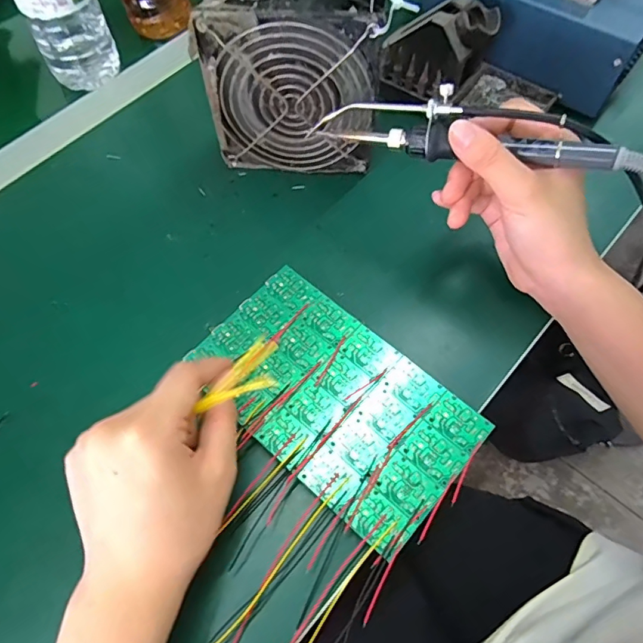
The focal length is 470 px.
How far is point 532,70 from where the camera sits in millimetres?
429

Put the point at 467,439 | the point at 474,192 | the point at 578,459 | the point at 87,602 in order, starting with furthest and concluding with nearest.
the point at 578,459, the point at 474,192, the point at 467,439, the point at 87,602

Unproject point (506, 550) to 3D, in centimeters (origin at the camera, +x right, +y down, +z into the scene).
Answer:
(15.9, 19.7, 39.5)

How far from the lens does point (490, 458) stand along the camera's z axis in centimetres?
101.9

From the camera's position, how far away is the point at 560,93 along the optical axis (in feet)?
1.377

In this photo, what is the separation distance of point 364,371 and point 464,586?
21.6cm

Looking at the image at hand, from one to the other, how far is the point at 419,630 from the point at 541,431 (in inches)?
27.59

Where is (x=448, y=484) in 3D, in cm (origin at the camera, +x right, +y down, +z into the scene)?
(7.4, 9.5, 26.8)

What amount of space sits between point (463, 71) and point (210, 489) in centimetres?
37.3

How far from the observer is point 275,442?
0.279m

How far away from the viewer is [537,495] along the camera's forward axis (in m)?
0.991

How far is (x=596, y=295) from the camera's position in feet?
0.961

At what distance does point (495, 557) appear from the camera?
15.34 inches

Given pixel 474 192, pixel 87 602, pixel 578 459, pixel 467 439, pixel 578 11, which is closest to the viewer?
pixel 87 602

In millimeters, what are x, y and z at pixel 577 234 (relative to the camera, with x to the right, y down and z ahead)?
(154, -51, 291)

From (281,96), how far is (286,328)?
6.41 inches

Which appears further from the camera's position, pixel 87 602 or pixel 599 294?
pixel 599 294

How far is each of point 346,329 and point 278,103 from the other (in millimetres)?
168

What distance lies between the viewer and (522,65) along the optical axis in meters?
0.433

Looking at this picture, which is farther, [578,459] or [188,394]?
[578,459]

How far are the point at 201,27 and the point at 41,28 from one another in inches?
8.44

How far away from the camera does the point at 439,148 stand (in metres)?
0.297

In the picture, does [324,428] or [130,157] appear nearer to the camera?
[324,428]
